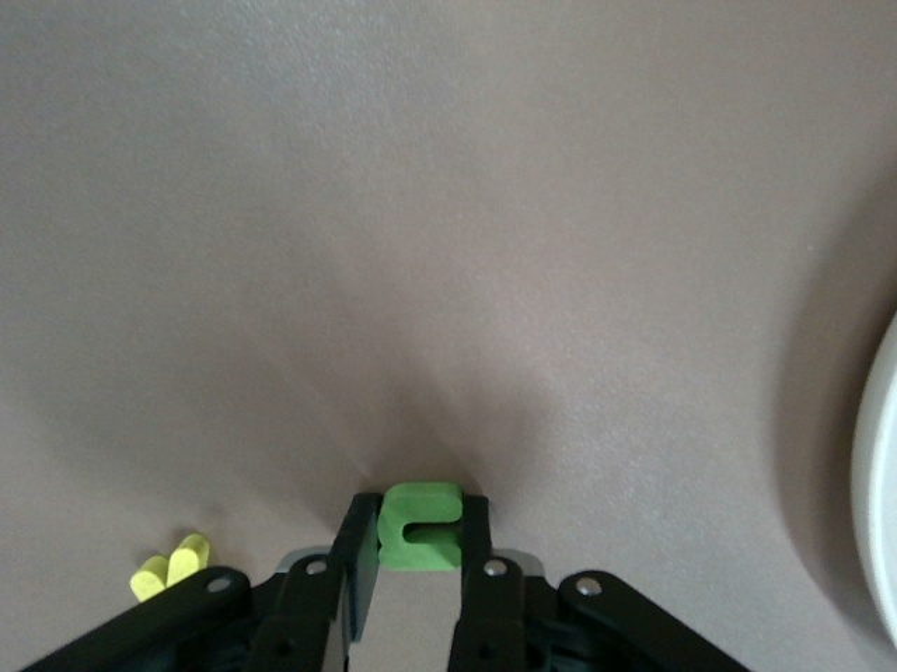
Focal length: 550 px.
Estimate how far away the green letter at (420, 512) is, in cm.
15.6
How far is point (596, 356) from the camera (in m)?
0.152
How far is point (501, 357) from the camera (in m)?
0.152
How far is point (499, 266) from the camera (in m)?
0.148
